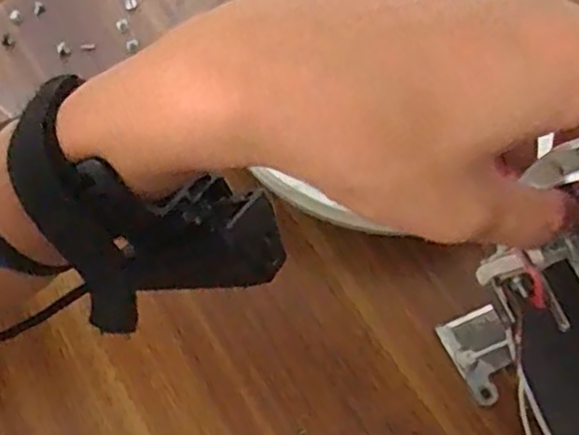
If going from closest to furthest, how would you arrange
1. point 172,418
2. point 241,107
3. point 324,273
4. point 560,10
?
point 241,107 < point 560,10 < point 172,418 < point 324,273

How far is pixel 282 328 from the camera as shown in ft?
1.138

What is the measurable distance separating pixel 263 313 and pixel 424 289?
9.0 cm

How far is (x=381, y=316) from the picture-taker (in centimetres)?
35.6

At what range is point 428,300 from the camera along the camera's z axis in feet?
1.184

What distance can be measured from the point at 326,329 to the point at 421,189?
17.5cm

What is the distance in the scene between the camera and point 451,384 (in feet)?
1.110

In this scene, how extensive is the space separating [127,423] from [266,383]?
73mm

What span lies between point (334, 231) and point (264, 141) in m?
0.202

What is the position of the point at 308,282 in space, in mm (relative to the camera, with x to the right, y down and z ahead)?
(10, 36, 358)

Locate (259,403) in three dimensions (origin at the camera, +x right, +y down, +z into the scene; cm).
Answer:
(-1.5, 9.5, 33.0)

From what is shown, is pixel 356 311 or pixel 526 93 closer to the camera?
pixel 526 93

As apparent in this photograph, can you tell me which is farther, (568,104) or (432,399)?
(432,399)

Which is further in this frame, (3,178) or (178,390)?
(178,390)

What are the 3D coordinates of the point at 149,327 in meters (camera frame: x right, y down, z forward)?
(-0.074, 0.058, 0.340)

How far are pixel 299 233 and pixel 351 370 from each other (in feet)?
0.260

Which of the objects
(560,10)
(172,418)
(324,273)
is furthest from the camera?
(324,273)

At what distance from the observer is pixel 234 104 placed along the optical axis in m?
0.169

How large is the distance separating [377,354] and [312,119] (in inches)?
7.98

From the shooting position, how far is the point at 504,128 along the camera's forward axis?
0.181 meters

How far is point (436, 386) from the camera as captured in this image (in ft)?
1.105

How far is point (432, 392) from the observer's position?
1.100ft

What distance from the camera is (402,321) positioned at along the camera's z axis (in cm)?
35.5
